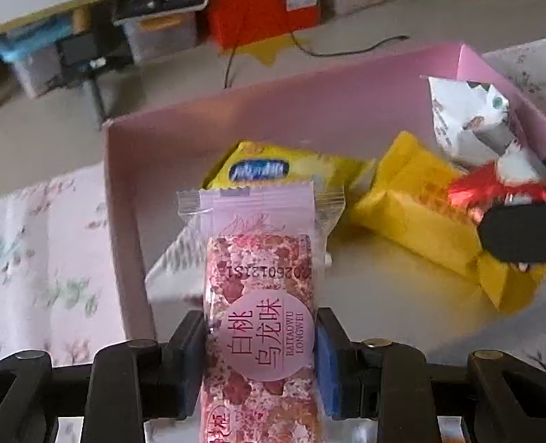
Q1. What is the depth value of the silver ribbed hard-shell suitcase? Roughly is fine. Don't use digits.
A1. Can't see any silver ribbed hard-shell suitcase.

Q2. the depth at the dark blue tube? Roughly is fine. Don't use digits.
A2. Not visible.

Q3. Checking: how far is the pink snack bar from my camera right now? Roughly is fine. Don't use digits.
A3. Fourteen centimetres.

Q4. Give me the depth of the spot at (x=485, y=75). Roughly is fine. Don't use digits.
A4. Thirty-one centimetres.

